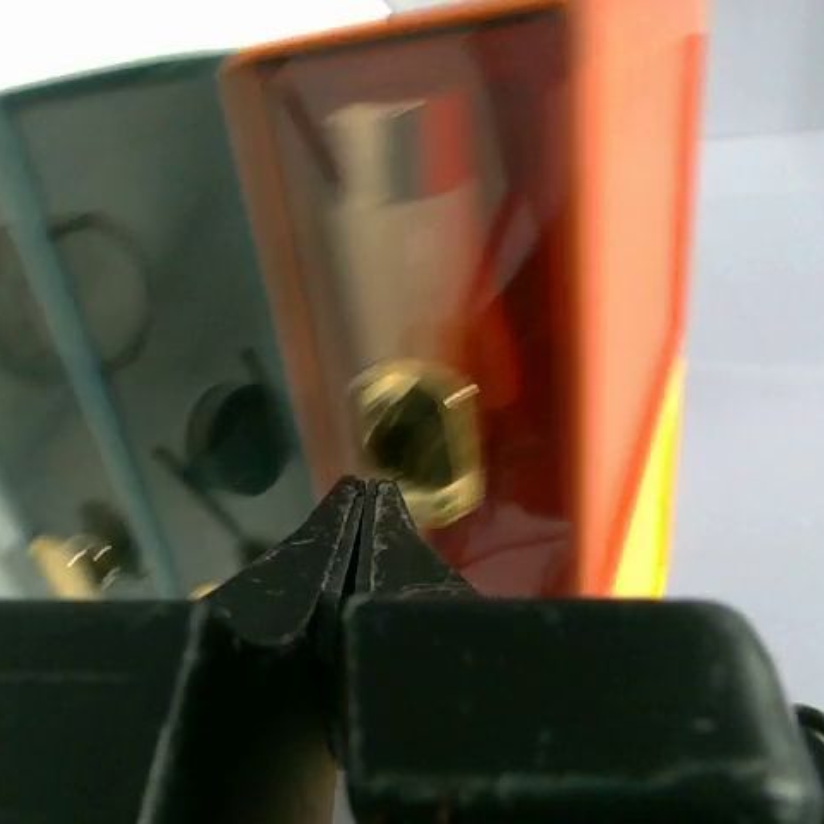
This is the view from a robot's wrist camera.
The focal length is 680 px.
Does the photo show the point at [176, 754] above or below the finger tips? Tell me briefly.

In the photo, the point at [176, 754] is below the finger tips.

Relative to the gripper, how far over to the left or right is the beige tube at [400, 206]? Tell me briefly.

Laterally, the beige tube at [400, 206] lies away from the gripper tips by 0.007 m right.

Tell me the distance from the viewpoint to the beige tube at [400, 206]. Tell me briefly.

The beige tube at [400, 206] appears at a camera distance of 0.132 m.

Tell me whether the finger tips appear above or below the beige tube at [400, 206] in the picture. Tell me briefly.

The finger tips appear below the beige tube at [400, 206] in the picture.

